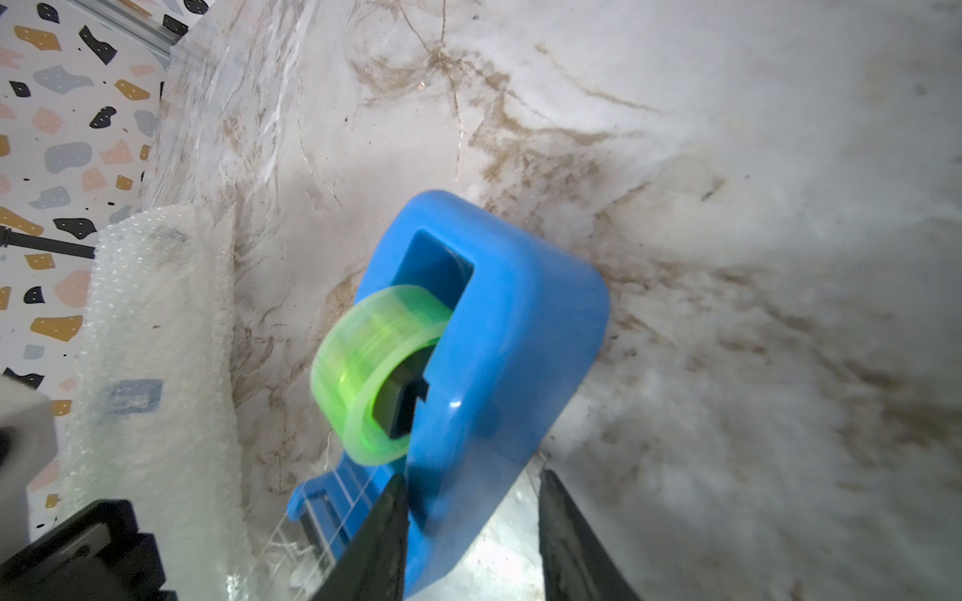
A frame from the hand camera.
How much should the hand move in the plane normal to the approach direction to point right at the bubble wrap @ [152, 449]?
left: 194 millimetres and down: 78 millimetres
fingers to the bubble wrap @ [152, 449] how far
223 millimetres
